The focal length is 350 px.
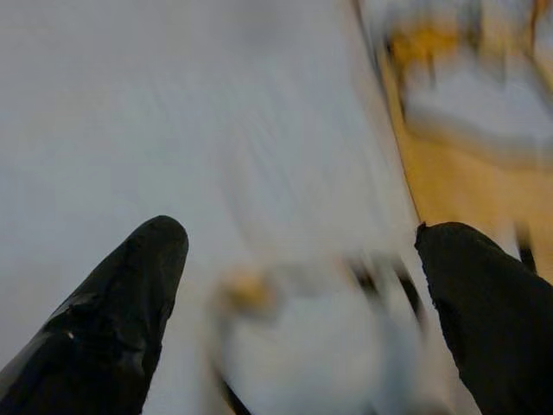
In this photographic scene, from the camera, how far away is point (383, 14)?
1.133ft

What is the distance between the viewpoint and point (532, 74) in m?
0.310

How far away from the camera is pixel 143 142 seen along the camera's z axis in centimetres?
25.6

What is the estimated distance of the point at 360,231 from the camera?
0.237 m

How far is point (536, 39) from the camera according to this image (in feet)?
1.257

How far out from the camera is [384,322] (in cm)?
19.3

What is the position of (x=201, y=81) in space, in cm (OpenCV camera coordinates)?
(-6.2, -10.6, 30.0)

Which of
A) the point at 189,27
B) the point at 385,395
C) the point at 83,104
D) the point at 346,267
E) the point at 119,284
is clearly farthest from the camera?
the point at 189,27

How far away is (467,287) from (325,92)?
0.264 metres

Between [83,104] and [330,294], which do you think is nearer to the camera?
[330,294]

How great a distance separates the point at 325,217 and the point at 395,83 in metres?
0.147

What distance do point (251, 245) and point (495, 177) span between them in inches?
6.70

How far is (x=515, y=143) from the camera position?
0.254 metres

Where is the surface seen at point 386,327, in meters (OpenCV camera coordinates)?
(0.061, 0.065, 0.191)

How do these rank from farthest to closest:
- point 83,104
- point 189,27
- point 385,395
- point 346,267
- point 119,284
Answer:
point 189,27, point 83,104, point 346,267, point 385,395, point 119,284

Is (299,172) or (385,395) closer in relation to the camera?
(385,395)

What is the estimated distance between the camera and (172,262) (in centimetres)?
9.0

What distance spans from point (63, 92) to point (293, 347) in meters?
0.252

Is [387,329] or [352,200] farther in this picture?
[352,200]

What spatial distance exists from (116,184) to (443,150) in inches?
9.11

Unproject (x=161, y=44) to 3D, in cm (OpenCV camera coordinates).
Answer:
(-10.3, -14.8, 32.0)

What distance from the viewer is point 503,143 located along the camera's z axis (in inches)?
9.98

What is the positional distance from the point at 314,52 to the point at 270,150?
0.139m
